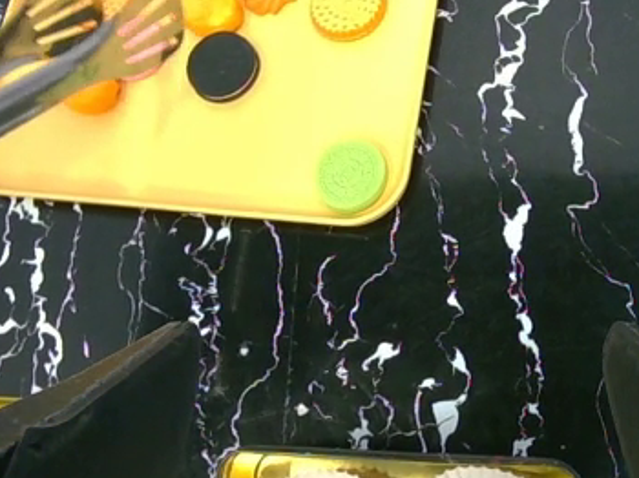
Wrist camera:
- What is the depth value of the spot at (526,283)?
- roughly 0.378 meters
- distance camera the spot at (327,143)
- roughly 0.438 meters
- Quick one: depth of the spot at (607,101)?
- roughly 0.393 meters
